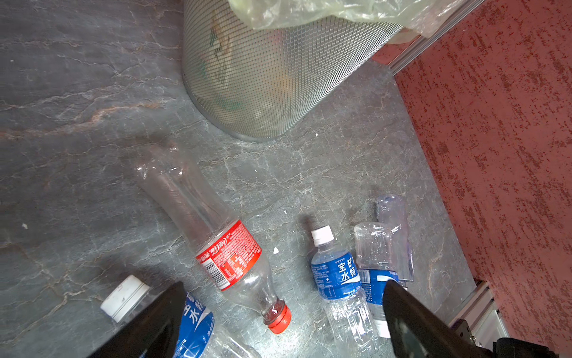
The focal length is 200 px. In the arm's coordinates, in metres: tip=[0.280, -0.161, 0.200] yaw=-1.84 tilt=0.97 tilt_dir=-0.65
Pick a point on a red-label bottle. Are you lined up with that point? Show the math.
Red-label bottle: pixel (228, 254)
Spot straight below the gripper: (213, 282)
Gap right in the picture ≈ 0.008 m
Gap up in the picture ≈ 0.026 m
Picture right, in the arm's axes = (cos(yaw), sin(yaw)) = (cos(-1.84), sin(-1.84)) = (-0.266, -0.964)
Picture up, in the arm's axes = (-sin(yaw), cos(yaw)) = (0.964, -0.266)
Move = gap right × picture right + gap up × picture up = 0.008 × (-0.266, -0.964) + 0.026 × (0.964, -0.266) = (0.023, -0.015) m
New position = tip + move = (0.280, -0.161) + (0.023, -0.015) = (0.303, -0.176) m
Distance to move = √(0.023² + (-0.015)²) = 0.027 m
Lined up (within 0.02 m)? 0.027 ≥ 0.02, so no
